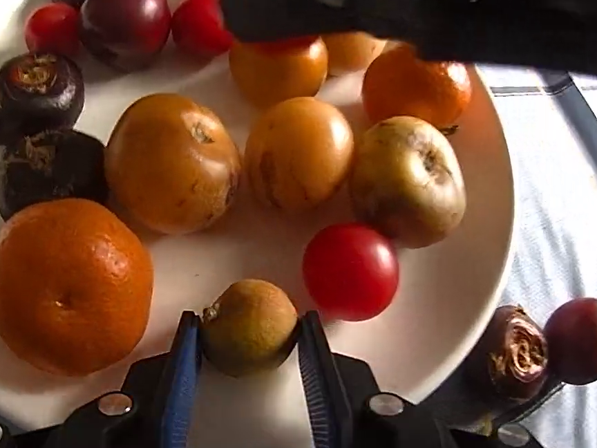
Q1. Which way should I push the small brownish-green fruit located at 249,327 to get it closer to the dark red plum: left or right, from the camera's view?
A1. left

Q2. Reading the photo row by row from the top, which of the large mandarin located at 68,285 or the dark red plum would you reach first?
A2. the dark red plum

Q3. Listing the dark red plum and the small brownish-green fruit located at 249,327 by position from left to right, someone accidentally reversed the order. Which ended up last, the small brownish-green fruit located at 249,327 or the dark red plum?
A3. the dark red plum

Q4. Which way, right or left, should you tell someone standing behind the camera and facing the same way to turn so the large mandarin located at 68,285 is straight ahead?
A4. left

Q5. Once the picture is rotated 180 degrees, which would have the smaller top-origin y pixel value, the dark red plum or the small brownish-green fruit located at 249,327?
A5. the small brownish-green fruit

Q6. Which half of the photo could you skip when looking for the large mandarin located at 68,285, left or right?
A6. right

